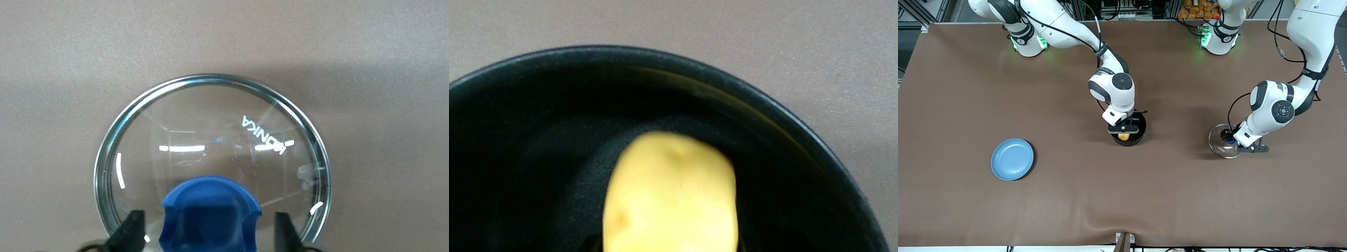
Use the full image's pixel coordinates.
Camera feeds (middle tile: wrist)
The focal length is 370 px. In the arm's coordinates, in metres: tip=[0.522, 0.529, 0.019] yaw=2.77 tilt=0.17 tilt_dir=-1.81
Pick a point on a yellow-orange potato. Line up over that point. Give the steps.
Yellow-orange potato: pixel (667, 239)
Spot straight below the gripper: (672, 249)
Offset right in the image ≈ 0.002 m
Offset up in the image ≈ 0.015 m
Image right, in the arm's axes = (cos(yaw), sin(yaw)) = (cos(2.77), sin(2.77)) = (-0.932, 0.363)
Image up, in the arm's axes = (-sin(yaw), cos(yaw)) = (-0.363, -0.932)
Move = offset right * image right + offset up * image up = 0.002 * (-0.932, 0.363) + 0.015 * (-0.363, -0.932) = (-0.007, -0.013) m
Target = tip + move = (0.522, 0.529) + (-0.007, -0.013) = (0.515, 0.516) m
Length of the move = sqrt((-0.007)^2 + (-0.013)^2) = 0.015 m
Lined up before the move (within 0.02 m)? 0.015 < 0.02, so yes
